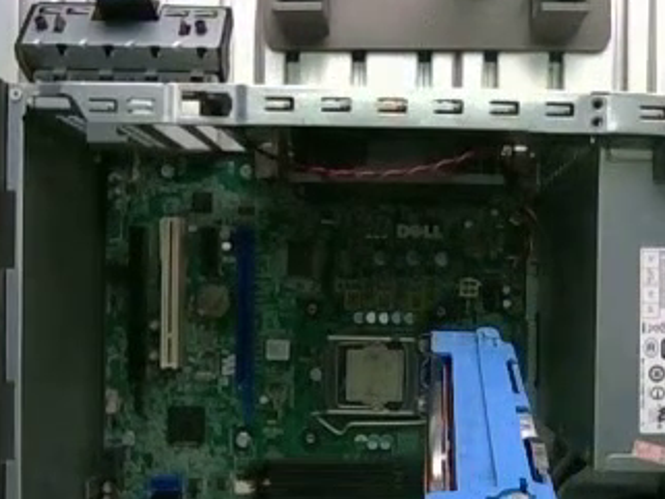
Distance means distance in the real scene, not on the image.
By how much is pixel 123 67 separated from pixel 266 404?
0.664ft

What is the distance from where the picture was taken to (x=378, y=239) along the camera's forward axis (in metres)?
0.477

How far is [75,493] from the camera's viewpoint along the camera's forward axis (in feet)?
1.477

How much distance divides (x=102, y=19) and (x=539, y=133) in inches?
7.89

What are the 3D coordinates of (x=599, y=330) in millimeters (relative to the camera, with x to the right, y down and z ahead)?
(111, 33, 327)

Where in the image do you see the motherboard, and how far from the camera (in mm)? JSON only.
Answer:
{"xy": [313, 357], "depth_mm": 478}

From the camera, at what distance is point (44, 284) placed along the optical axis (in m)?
0.377

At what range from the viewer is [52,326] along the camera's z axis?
38.9 cm

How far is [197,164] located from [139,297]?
0.083m

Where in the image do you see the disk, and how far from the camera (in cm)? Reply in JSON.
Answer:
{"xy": [498, 497], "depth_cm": 15.0}

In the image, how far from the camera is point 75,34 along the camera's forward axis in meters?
0.380

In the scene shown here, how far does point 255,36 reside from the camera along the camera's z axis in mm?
509

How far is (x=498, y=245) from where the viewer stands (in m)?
0.471

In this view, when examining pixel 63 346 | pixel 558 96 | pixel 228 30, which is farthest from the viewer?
pixel 63 346

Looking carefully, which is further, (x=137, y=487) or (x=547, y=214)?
(x=137, y=487)

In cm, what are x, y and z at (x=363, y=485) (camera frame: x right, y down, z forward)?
(1.8, 13.7, 46.8)

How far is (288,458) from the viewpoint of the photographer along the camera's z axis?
0.475 meters

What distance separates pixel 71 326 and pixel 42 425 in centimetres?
7.0

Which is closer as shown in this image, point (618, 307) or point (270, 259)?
point (618, 307)
